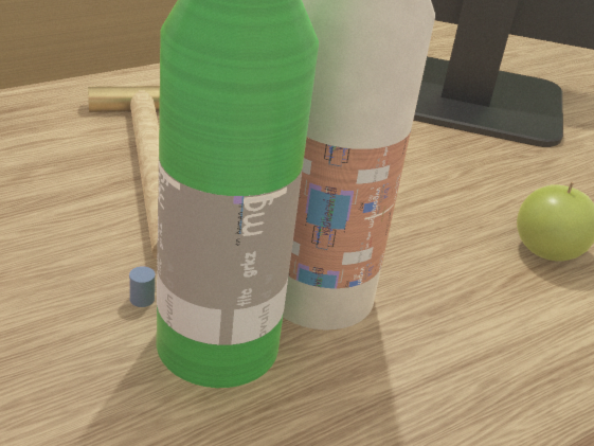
Q: Estimate the camera's range to the bottle at [231, 154]. [m] A rough figure will do.
A: That's 0.44 metres.
Q: how far the bottle at [231, 154] from the cap at [142, 286]
[m] A rough figure will do.
A: About 0.19 metres.
Q: What's the z-distance of the cap at [142, 286] from the camera in m? A rough figure will do.
A: Its depth is about 0.59 metres.
Q: Depth estimate for point [201, 165], please. [m] A rough figure will do.
A: Somewhere near 0.45 metres.
Q: Compute the depth of point [345, 193] in camera coordinates. [m] A rough figure will do.
A: About 0.53 metres from the camera.
